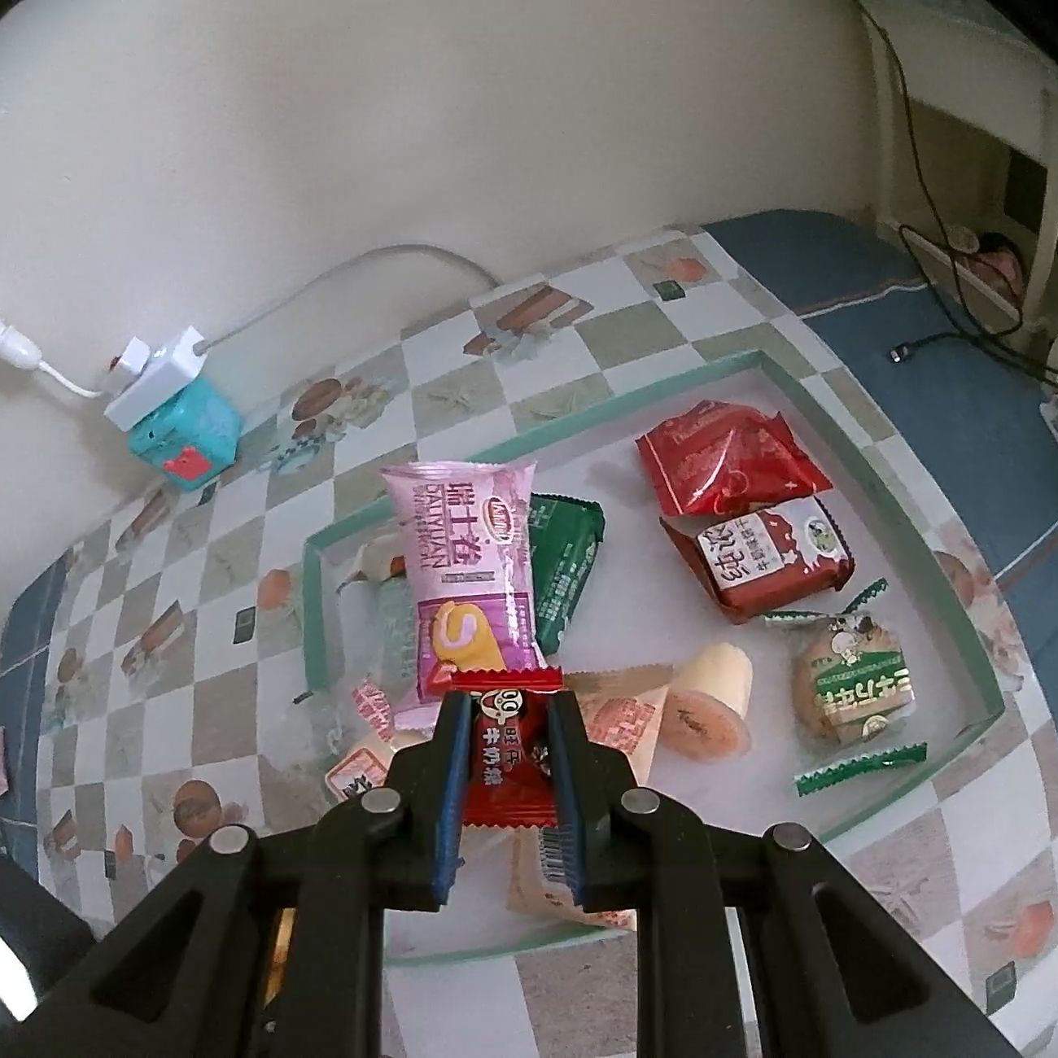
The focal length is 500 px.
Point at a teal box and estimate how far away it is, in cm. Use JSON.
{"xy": [184, 439], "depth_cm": 35.6}
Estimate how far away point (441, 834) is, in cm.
7.0
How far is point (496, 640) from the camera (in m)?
0.180
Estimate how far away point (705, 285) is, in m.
0.318
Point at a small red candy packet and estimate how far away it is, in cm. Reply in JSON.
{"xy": [506, 756], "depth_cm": 10.7}
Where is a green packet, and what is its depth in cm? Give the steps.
Position in the image: (563, 561)
Opposite edges: (566, 496), (566, 627)
Size in the image = 627 - 496 = 131 px
Actual size ≈ 6.2 cm
Depth = focal length · actual size / size in the image = 500 · 6.2 / 131 = 23.7 cm
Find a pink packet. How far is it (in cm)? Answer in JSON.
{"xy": [469, 570], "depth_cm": 18.2}
